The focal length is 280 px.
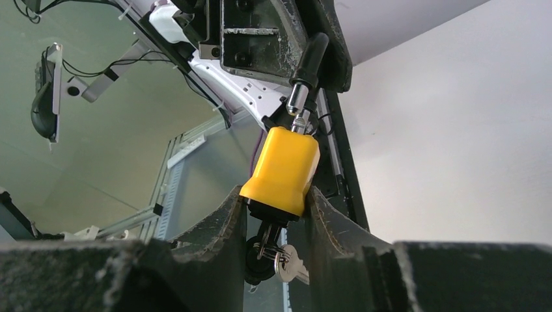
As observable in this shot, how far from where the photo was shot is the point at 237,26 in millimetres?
162

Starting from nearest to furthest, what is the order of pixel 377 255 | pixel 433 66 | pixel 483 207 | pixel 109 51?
pixel 377 255, pixel 483 207, pixel 433 66, pixel 109 51

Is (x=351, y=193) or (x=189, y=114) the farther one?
(x=189, y=114)

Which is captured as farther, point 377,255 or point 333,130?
point 333,130

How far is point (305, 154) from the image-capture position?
0.397 ft

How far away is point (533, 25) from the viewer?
0.48 m

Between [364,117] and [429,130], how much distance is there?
131 millimetres

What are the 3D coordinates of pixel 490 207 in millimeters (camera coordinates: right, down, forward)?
(276, 67, 360)

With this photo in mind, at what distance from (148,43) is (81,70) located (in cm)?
24.5

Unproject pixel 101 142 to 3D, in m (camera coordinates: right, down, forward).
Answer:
(-0.754, -0.061, 1.183)

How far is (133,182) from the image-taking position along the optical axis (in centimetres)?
134.6

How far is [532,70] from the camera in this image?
0.43 m

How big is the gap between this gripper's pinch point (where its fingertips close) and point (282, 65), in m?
0.06

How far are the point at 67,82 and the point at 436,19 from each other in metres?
0.87

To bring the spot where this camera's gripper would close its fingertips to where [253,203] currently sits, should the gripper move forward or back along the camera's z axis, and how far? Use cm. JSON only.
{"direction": "back", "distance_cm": 3.5}

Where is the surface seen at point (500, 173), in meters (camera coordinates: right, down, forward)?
(0.301, 0.024, 0.376)

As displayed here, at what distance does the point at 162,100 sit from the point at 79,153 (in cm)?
53.7

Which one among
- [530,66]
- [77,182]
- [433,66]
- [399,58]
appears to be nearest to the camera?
[530,66]

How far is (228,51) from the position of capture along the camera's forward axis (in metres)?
0.17

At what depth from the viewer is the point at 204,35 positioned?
0.923 feet

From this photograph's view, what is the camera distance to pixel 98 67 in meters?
0.74

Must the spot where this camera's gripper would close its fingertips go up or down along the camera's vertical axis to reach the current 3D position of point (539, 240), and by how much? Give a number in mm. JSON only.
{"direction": "down", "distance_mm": 78}

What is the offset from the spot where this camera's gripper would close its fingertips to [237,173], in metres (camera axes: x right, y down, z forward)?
(-0.099, 0.023, 0.532)

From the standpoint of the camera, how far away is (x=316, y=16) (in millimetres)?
132

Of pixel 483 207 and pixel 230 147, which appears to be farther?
pixel 230 147

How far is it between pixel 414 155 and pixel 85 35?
2.617 ft

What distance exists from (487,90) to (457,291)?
0.55m
